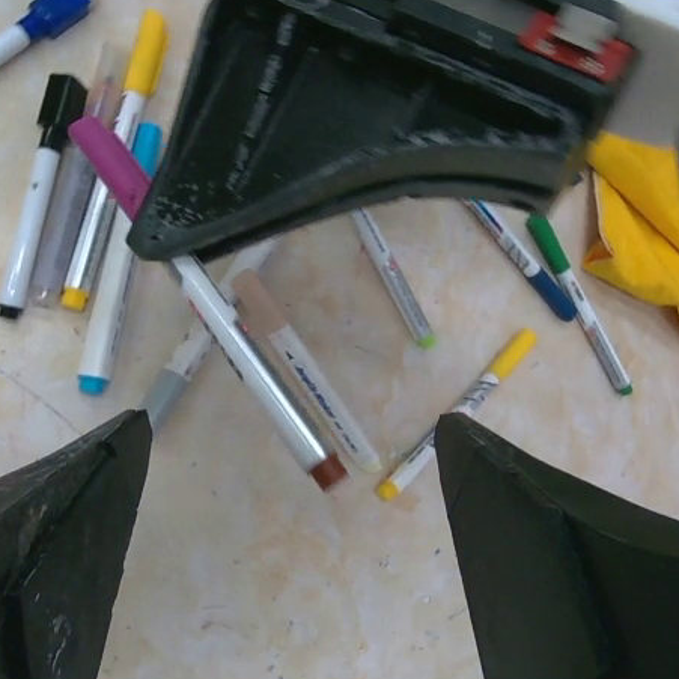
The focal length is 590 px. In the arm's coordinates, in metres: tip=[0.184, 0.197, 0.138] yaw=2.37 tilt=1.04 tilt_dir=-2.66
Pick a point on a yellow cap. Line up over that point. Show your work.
Yellow cap: pixel (145, 65)
Going straight down, the gripper lands at: (269, 423)
Offset right in the image ≈ -0.011 m
Offset up in the image ≈ 0.155 m
Image right, in the arm's axes = (cos(yaw), sin(yaw)) = (cos(2.37), sin(2.37)) = (-0.717, 0.697)
Image up, in the arm's axes = (-sin(yaw), cos(yaw)) = (-0.697, -0.717)
Move = offset right · image right + offset up · image up = -0.011 · (-0.717, 0.697) + 0.155 · (-0.697, -0.717) = (-0.100, -0.119) m
Goal = tip + move = (0.184, 0.197) + (-0.100, -0.119) = (0.084, 0.078) m
Length of the move = √((-0.100)² + (-0.119)²) = 0.155 m
Lined up already (within 0.02 m)? 0.155 ≥ 0.02, so no
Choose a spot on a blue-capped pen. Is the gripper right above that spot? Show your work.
Blue-capped pen: pixel (509, 243)
Going straight down, the gripper lands at: (269, 423)
Offset right in the image ≈ 0.209 m
Offset up in the image ≈ 0.102 m
Image right, in the arm's axes = (cos(yaw), sin(yaw)) = (cos(2.37), sin(2.37)) = (-0.717, 0.697)
Image up, in the arm's axes = (-sin(yaw), cos(yaw)) = (-0.697, -0.717)
Move = offset right · image right + offset up · image up = 0.209 · (-0.717, 0.697) + 0.102 · (-0.697, -0.717) = (-0.221, 0.073) m
Goal = tip + move = (0.184, 0.197) + (-0.221, 0.073) = (-0.037, 0.270) m
Length of the move = √((-0.221)² + 0.073²) = 0.233 m
Lined up (within 0.02 m)? 0.233 ≥ 0.02, so no
